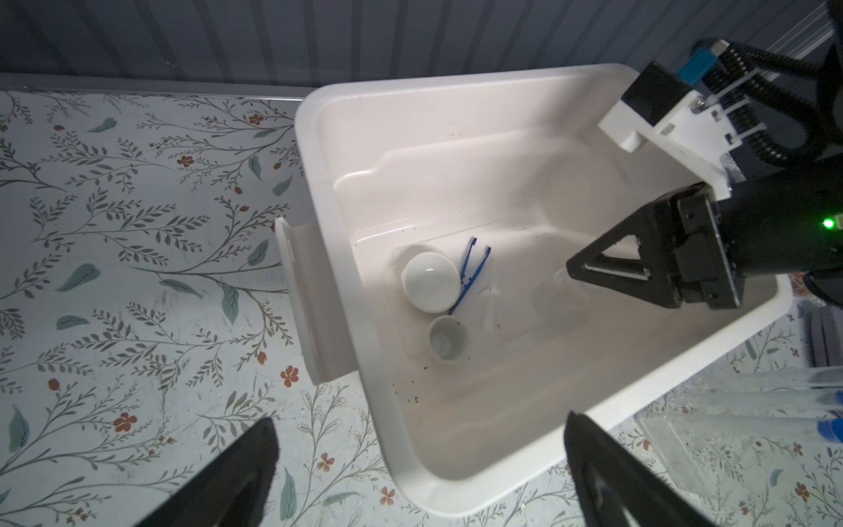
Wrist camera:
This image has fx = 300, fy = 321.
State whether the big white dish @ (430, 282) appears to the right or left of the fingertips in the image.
right
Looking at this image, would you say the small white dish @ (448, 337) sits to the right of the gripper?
Yes.
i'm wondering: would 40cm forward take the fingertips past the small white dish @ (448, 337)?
Yes.
